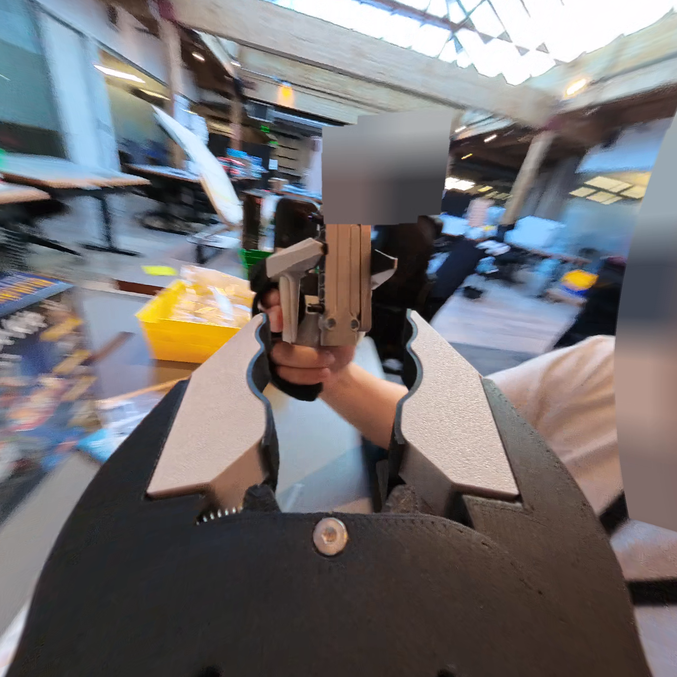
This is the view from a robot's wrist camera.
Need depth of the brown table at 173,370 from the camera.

Roughly 56.1 centimeters

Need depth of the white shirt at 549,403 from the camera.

Roughly 34.7 centimeters

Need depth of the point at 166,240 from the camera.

Roughly 358.5 centimeters

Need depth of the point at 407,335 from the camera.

Roughly 12.0 centimeters

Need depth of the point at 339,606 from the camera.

Roughly 4.2 centimeters

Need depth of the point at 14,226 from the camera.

Roughly 159.2 centimeters

